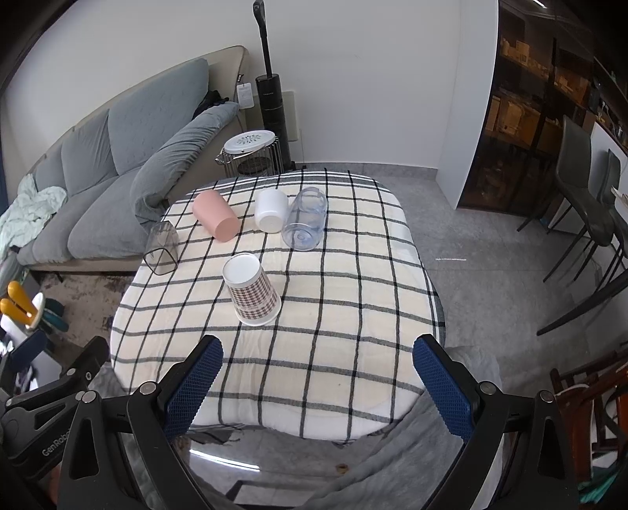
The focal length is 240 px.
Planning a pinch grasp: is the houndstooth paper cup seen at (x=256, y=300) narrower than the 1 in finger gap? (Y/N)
N
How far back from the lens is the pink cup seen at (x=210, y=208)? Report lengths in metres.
About 0.43 m
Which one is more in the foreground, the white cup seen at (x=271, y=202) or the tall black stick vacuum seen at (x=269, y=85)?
The white cup
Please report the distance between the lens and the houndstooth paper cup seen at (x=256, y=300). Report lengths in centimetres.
About 31 cm
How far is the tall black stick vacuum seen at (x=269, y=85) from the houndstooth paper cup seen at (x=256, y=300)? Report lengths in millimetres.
About 1025 mm
